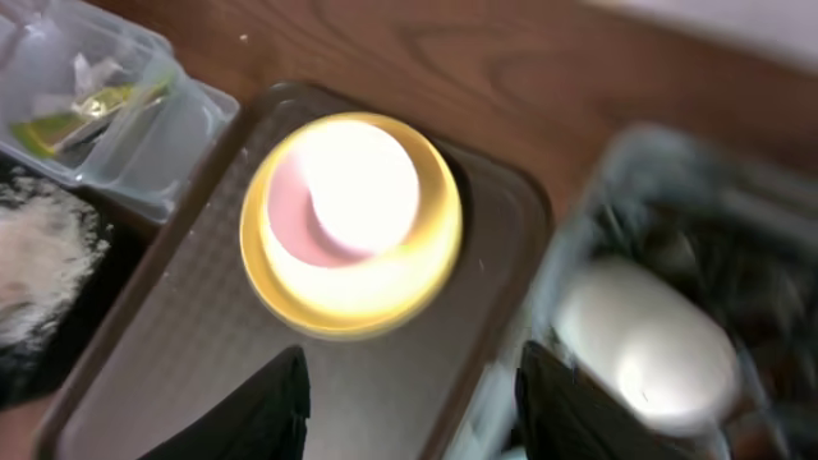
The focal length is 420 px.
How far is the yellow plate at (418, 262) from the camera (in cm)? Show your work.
Actual size ≈ 18.5 cm
Edge pixels: (249, 276), (451, 175)
Size in pixels = √((451 - 249)² + (276 - 175)²) = 226 px
Depth = focal length · actual size / size in pixels = 420 · 18.5 / 226 = 34.4 cm
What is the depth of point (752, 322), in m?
0.28
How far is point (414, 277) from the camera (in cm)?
33.4
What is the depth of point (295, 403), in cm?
8.6
